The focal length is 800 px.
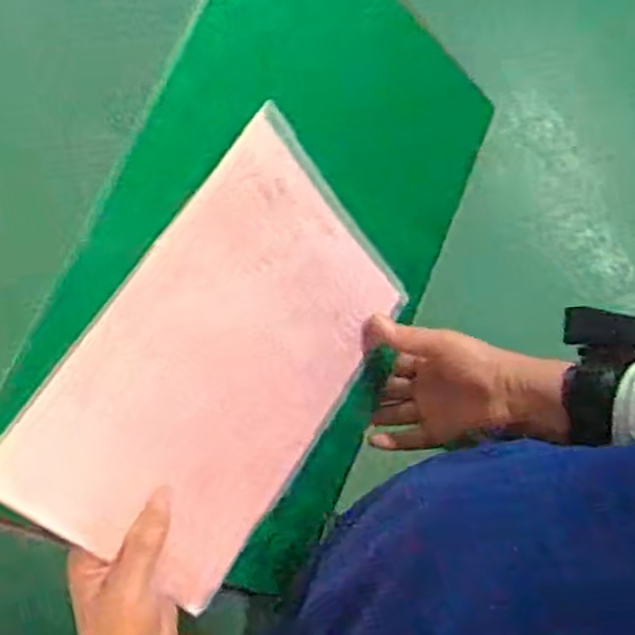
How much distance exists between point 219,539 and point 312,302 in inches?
7.51

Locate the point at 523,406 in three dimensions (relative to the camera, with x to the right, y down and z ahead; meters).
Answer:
(0.153, 0.066, 0.597)

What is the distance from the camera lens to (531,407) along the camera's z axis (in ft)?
1.949

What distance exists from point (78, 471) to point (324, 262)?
0.238 metres

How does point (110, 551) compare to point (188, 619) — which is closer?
point (110, 551)

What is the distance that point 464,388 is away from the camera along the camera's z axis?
24.72 inches

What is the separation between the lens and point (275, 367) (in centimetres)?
59.8

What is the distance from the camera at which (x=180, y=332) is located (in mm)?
546

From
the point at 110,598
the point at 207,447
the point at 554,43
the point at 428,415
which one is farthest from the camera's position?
the point at 554,43

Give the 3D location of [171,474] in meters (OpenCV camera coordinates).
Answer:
(-0.103, 0.111, 0.563)

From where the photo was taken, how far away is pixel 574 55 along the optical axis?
0.839 metres

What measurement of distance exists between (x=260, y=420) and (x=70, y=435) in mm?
151

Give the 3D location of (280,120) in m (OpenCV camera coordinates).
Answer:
(-0.025, -0.136, 0.550)

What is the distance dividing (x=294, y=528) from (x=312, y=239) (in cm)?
21.7

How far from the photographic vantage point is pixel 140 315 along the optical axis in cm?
52.1

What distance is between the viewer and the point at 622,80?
2.504 feet

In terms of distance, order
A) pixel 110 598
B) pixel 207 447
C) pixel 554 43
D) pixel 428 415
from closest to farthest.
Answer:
pixel 110 598, pixel 207 447, pixel 428 415, pixel 554 43

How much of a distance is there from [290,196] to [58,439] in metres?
0.232

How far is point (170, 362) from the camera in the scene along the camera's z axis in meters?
0.547

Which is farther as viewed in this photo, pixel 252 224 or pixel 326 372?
pixel 326 372

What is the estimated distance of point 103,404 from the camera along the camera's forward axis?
51.8 cm

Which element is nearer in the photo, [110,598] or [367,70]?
[110,598]

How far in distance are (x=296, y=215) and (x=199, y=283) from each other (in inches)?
3.68
